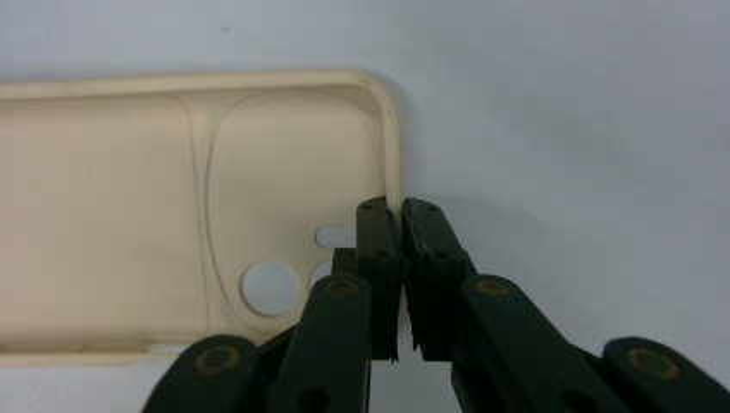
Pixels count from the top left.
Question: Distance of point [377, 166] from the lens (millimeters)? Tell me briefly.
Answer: 105 mm from the camera.

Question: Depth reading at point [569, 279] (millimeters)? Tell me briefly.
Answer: Approximately 113 mm.

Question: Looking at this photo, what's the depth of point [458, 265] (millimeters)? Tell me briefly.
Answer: 69 mm, roughly.

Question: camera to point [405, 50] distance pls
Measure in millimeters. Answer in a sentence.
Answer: The depth is 104 mm.

